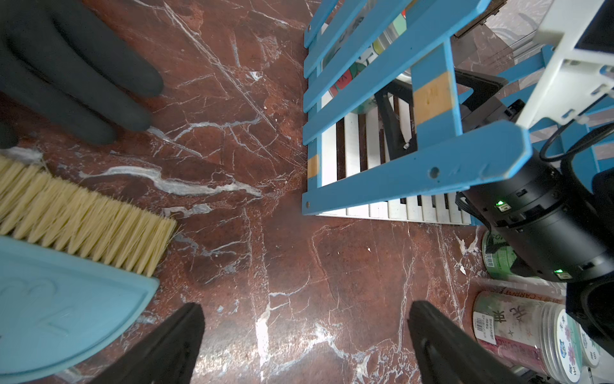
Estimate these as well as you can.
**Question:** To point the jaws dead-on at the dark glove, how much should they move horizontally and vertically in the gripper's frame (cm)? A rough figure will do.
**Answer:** left 15cm / up 10cm

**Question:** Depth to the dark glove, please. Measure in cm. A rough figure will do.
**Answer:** 13cm

